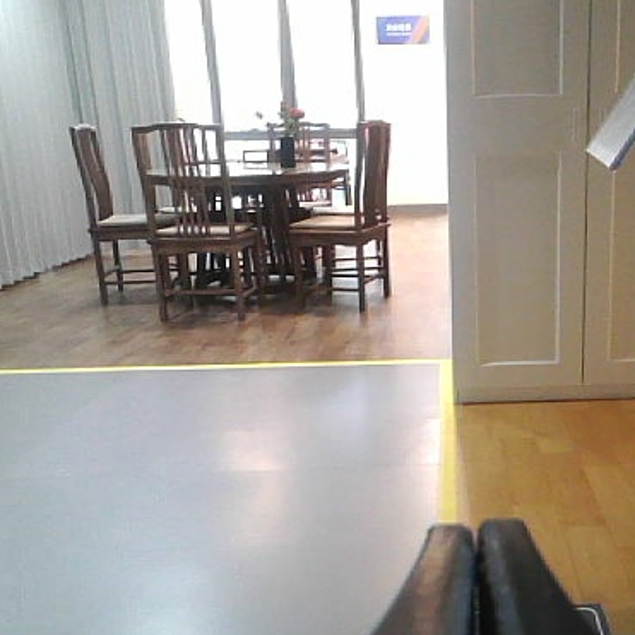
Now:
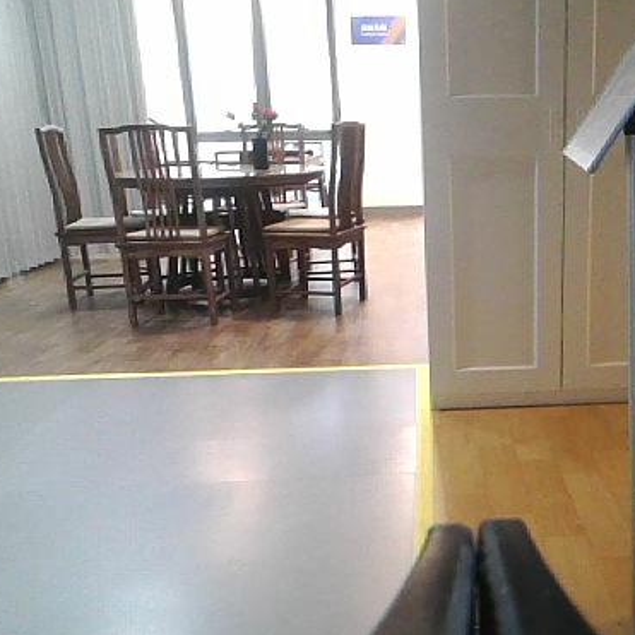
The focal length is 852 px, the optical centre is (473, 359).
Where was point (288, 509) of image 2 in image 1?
[314, 497]
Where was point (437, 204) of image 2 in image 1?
[461, 202]
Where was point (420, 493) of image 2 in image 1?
[443, 484]
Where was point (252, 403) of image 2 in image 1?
[279, 395]
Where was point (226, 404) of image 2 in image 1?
[254, 397]
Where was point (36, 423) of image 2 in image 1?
[70, 413]
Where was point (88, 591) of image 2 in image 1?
[122, 573]
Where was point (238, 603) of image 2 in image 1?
[267, 586]
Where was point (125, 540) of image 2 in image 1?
[157, 525]
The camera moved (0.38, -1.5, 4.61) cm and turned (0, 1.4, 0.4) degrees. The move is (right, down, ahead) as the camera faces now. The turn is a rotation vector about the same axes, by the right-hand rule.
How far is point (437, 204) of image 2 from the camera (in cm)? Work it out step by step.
Match in image 1: (461, 202)
Lens distortion: small
Without the rotation = (461, 202) rotated by (0, -1.4, -0.4) degrees = (439, 202)
Parallax in x = 439 − 437 = 2 px, too small to triangulate
Depth by eye ≈ 271.7 cm
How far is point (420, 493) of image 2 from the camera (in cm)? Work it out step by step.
Match in image 1: (443, 484)
Lens distortion: small
Without the rotation = (443, 484) rotated by (0, -1.4, -0.4) degrees = (423, 484)
Parallax in y = 484 − 493 = -9 px, too small to triangulate
Depth by eye ≈ 235.1 cm
